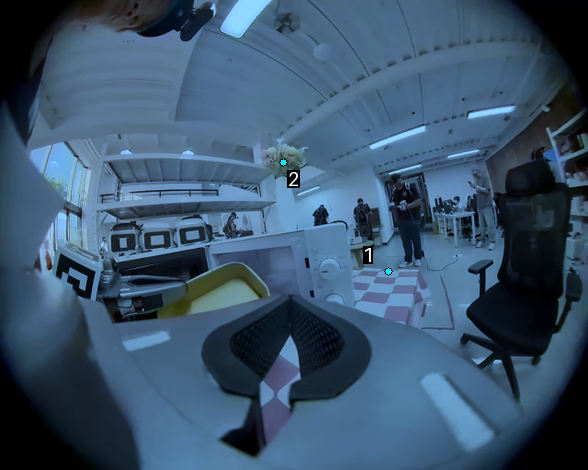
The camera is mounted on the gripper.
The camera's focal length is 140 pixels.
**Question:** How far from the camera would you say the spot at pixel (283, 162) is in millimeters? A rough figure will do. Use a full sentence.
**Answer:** Seen from the camera, the spot at pixel (283, 162) lies at a depth of 482 mm.

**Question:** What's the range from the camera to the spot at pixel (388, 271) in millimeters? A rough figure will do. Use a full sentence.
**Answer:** The estimated depth of the spot at pixel (388, 271) from the camera is 548 mm.

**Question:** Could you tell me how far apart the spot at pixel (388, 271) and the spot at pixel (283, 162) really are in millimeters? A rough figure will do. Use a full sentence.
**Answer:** Taking depth into account, the spot at pixel (388, 271) and the spot at pixel (283, 162) are 646 mm apart.

